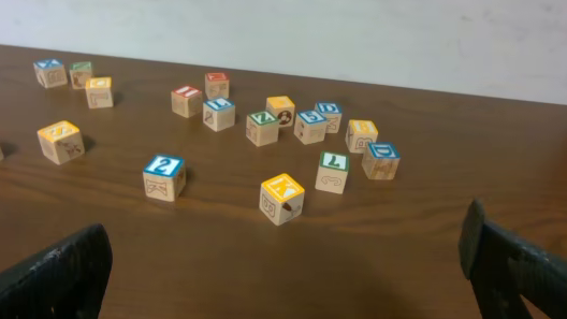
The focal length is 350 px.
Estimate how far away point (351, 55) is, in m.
0.606
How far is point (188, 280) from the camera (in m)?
0.266
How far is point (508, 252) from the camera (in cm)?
7.6
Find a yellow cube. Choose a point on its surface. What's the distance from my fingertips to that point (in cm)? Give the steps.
Where the fingertips would meet: pixel (281, 255), depth: about 9.5 cm
Yellow cube: pixel (280, 197), depth: about 31.1 cm
Forward = object depth - fingertip depth = 31.1 - 9.5 = 21.6 cm
Right of the fingertips: about -0.1 cm
Down from the fingertips: about 2.7 cm
Straight-line distance = sqrt(forward^2 + right^2 + down^2) = sqrt(21.6^2 + (-0.1)^2 + 2.7^2) = 21.8 cm
